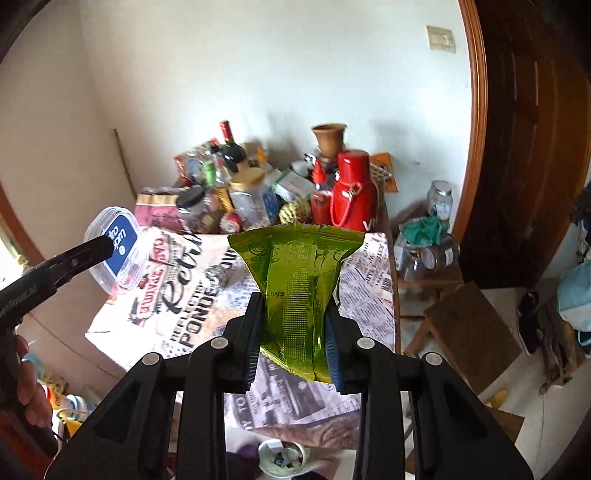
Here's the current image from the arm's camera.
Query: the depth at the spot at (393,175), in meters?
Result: 0.720 meters
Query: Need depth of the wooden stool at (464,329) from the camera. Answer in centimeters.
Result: 51.4 centimeters
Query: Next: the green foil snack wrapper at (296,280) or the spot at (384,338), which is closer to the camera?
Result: the green foil snack wrapper at (296,280)
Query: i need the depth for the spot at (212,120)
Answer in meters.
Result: 0.728 meters
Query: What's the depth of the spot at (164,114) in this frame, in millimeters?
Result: 730 millimeters
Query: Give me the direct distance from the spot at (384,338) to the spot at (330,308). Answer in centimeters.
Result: 29.1 centimeters
